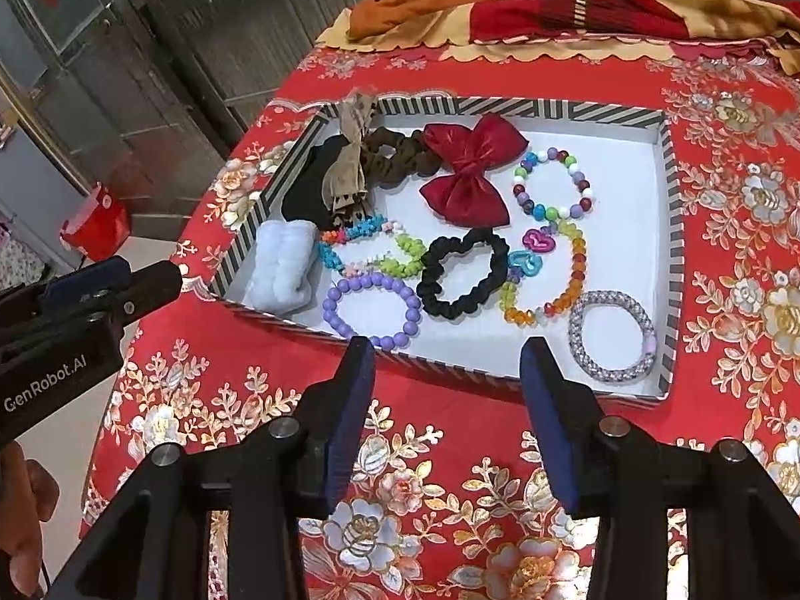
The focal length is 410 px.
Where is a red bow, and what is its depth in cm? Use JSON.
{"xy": [468, 200], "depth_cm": 30.5}
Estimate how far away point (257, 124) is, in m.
0.47
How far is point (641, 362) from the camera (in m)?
0.21
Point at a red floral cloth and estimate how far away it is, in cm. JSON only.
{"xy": [431, 512], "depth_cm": 20.2}
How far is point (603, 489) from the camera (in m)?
0.06
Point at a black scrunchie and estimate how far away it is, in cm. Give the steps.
Pixel: (442, 248)
Opposite edges: (423, 307), (495, 235)
Size in pixels = sqrt((495 - 423)^2 + (307 - 235)^2) = 102 px
Actual size: about 7.1 cm
Depth = focal length * actual size / size in pixels = 410 * 7.1 / 102 = 28.5 cm
